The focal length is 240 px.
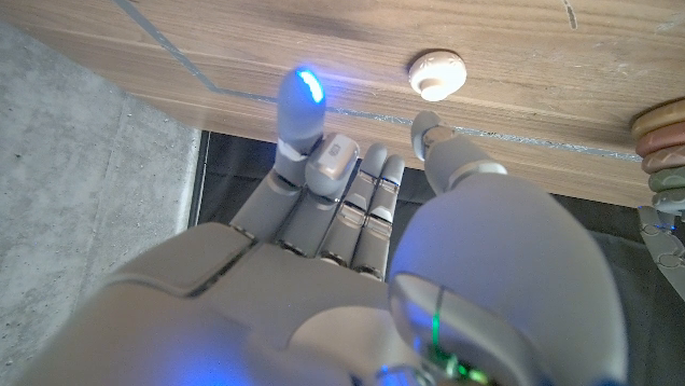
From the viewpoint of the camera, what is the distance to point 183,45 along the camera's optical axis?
0.902 ft

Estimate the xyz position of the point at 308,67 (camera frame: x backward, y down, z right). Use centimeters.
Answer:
(-27.0, -12.8, -3.7)

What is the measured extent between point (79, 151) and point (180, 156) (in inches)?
8.82

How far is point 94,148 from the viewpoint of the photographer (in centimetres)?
42.0

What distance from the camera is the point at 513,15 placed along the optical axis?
6.49 inches

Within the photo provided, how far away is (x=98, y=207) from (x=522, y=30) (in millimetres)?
648

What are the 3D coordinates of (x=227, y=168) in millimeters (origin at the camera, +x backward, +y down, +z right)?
(-668, -61, -316)

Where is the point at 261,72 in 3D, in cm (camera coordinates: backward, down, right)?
(-29.9, -13.5, -9.9)

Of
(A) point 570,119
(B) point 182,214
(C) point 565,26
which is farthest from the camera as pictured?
(B) point 182,214

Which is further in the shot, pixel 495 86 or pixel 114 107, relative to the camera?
pixel 114 107

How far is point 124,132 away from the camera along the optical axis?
0.468 m

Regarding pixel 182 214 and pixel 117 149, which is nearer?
pixel 117 149

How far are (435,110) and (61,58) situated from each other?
531mm

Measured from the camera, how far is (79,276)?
0.425 meters

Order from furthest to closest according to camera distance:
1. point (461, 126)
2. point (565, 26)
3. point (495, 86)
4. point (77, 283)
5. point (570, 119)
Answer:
1. point (77, 283)
2. point (461, 126)
3. point (570, 119)
4. point (495, 86)
5. point (565, 26)

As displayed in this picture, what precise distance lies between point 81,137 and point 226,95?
0.252 meters

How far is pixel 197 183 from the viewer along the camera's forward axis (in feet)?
2.195

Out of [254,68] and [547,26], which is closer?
[547,26]

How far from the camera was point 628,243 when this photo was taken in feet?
1.825

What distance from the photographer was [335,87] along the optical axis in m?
0.301

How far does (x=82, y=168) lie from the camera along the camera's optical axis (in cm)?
40.8

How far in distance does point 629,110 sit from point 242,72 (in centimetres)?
42.0

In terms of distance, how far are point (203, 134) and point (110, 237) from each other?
311 millimetres
